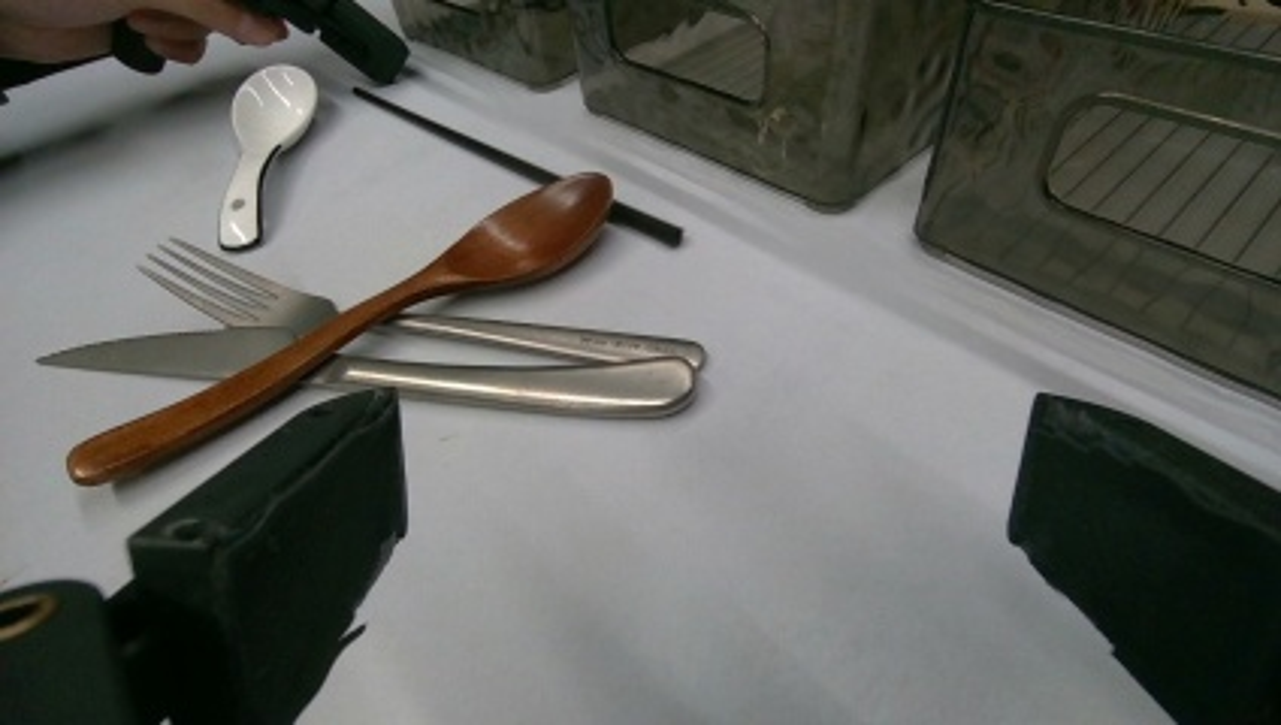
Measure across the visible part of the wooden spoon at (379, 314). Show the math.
Actual size ≈ 17.8 cm
Edges: (67, 470), (612, 198)
Size in pixels = √((612 − 67)² + (470 − 198)²) = 609 px
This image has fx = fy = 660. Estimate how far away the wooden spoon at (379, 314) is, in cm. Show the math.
Depth = focal length × actual size / size in pixels = 660 × 17.8 / 609 = 19.3 cm
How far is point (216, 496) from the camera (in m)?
0.060
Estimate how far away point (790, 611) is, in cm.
14.2
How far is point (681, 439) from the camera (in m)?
0.177
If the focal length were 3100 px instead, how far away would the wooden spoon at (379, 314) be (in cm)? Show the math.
Depth = focal length × actual size / size in pixels = 3100 × 17.8 / 609 = 90.6 cm
